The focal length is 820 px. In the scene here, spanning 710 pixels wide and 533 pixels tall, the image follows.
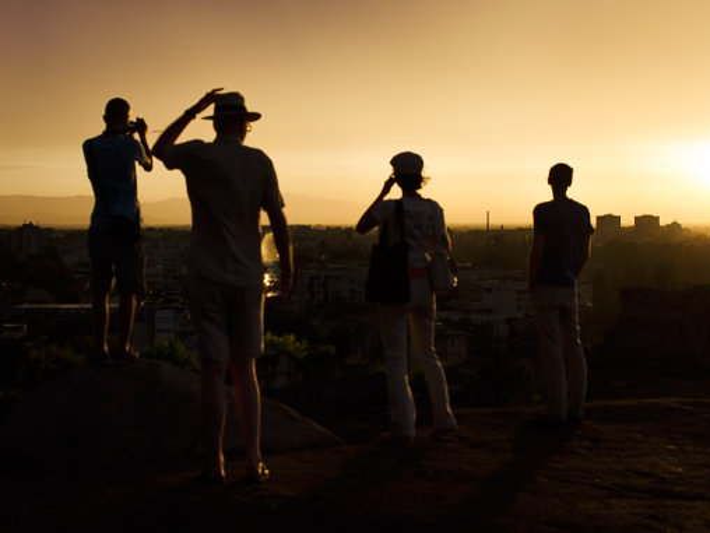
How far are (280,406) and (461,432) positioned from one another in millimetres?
1446

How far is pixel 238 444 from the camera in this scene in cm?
581

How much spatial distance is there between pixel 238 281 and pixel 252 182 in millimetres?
537

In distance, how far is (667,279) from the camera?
203 ft

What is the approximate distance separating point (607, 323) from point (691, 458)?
43.6 meters

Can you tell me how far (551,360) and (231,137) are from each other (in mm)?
3120

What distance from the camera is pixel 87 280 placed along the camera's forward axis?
639 cm

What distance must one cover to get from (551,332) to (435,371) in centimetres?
111

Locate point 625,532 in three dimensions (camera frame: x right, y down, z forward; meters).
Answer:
(1.32, 1.29, 4.00)

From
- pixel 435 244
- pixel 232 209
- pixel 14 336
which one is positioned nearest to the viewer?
pixel 232 209

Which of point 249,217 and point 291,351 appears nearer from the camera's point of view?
point 249,217

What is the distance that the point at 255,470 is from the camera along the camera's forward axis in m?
4.52

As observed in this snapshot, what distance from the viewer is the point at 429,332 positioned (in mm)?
5691

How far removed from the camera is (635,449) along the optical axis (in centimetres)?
593

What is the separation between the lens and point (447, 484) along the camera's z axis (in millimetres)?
4808

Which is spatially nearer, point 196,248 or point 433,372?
point 196,248

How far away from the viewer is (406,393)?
18.3 ft

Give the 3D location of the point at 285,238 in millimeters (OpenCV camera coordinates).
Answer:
(-390, -157, 4636)

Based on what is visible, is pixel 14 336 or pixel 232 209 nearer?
pixel 232 209

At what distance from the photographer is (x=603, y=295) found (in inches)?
2899

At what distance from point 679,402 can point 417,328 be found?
3.41m

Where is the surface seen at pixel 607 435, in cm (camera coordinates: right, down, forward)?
(194, 130, 631)

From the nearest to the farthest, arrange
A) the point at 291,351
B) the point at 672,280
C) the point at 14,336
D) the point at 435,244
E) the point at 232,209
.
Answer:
the point at 232,209
the point at 435,244
the point at 291,351
the point at 14,336
the point at 672,280
